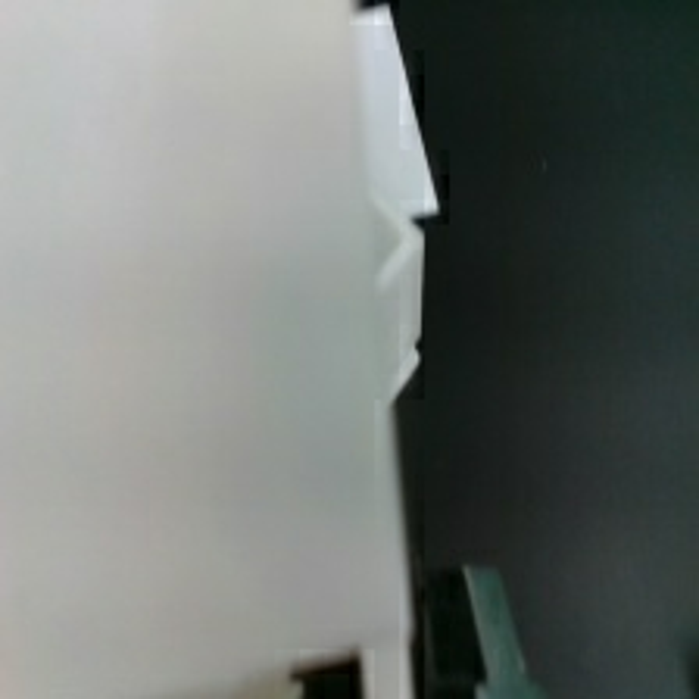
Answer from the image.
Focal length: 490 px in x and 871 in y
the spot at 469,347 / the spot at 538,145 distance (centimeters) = 9.6
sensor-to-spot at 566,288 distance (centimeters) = 22.6
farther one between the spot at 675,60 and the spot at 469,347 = spot at 675,60
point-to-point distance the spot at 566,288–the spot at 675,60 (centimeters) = 14.0
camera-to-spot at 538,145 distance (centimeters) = 26.9
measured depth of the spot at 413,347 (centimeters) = 21.5
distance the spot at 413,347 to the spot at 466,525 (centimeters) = 5.2
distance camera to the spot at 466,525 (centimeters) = 18.2
